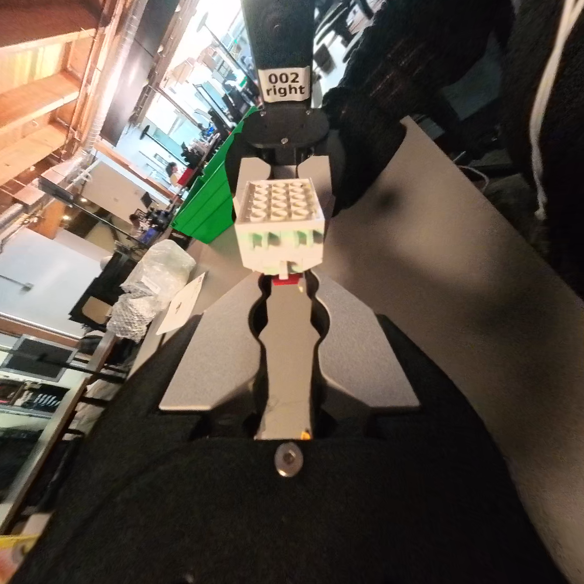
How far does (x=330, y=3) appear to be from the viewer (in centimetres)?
274.1

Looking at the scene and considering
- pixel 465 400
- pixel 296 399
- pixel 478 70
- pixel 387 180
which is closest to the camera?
pixel 465 400

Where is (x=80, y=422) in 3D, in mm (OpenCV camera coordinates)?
(-3442, 2116, 3986)

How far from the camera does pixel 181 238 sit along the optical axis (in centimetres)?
305.8

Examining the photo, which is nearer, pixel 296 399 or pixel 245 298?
pixel 245 298

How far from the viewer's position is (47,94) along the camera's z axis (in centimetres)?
446.3

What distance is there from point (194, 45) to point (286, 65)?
6.982m

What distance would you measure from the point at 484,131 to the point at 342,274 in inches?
27.87

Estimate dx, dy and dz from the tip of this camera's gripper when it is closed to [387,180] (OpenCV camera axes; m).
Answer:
(0.097, -0.099, 0.099)

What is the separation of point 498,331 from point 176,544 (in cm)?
15.3

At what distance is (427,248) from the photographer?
179mm

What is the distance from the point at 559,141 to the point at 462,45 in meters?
0.216

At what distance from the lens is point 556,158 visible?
0.117 metres

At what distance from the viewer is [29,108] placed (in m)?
4.119

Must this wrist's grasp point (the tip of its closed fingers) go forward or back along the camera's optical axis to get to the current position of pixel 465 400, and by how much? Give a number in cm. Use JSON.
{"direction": "back", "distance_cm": 8.7}

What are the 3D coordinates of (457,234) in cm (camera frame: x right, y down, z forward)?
(11.3, -3.9, 16.7)

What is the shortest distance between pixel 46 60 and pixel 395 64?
7.119 m

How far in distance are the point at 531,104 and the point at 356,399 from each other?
172mm

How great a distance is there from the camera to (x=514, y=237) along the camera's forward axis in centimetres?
14.1

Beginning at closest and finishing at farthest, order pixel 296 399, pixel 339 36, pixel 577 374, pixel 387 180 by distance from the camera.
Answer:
pixel 577 374
pixel 296 399
pixel 387 180
pixel 339 36

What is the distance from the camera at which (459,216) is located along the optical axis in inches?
6.80

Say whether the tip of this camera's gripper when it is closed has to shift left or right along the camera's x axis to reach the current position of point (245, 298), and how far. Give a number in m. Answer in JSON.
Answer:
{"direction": "left", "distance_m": 0.020}

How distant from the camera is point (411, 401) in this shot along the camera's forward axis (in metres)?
0.065

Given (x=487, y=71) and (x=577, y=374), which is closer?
(x=577, y=374)

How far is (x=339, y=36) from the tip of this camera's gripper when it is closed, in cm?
193.0

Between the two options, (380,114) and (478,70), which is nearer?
(380,114)

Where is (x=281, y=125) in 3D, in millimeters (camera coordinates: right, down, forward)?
(-9, -139, 206)
